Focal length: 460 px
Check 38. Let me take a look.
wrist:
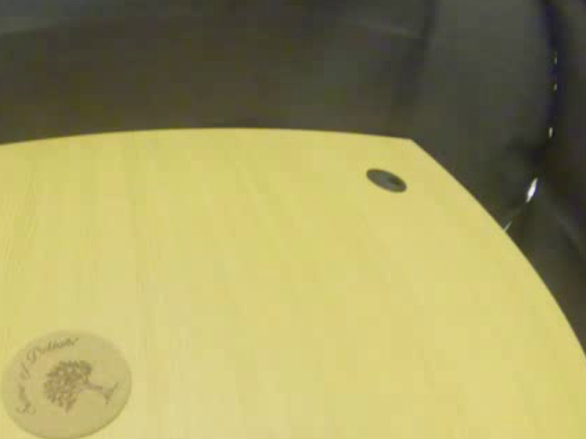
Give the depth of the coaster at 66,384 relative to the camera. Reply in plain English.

By my estimate, the coaster at 66,384 is 0.248m from the camera.

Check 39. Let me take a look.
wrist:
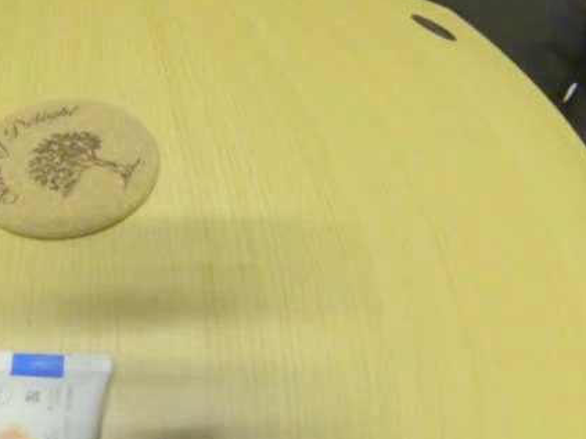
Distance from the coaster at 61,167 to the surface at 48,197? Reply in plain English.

The surface at 48,197 and the coaster at 61,167 are 0.021m apart.

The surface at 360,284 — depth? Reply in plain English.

In camera coordinates, the surface at 360,284 has a depth of 0.204m.

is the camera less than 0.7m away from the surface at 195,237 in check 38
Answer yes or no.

Yes.

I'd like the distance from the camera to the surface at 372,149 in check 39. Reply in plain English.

Seen from the camera, the surface at 372,149 in check 39 lies at a depth of 0.264m.

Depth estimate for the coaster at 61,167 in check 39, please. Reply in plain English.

The coaster at 61,167 in check 39 appears at a camera distance of 0.190m.

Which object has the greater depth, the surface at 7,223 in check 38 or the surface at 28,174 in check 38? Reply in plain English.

In terms of distance to the camera, between the surface at 7,223 in check 38 and the surface at 28,174 in check 38 the larger belongs to the surface at 28,174 in check 38.

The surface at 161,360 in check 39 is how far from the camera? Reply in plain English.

Seen from the camera, the surface at 161,360 in check 39 lies at a depth of 0.154m.

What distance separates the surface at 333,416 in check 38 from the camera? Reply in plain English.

The surface at 333,416 in check 38 sits 0.284m from the camera.

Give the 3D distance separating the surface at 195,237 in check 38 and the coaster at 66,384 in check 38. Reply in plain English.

In the real scene, the surface at 195,237 in check 38 and the coaster at 66,384 in check 38 are separated by 0.203m, point to point.

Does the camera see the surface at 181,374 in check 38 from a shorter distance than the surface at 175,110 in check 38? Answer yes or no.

Yes.

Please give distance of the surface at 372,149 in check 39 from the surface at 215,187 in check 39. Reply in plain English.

Between the surface at 372,149 in check 39 and the surface at 215,187 in check 39, the distance is 0.106m.

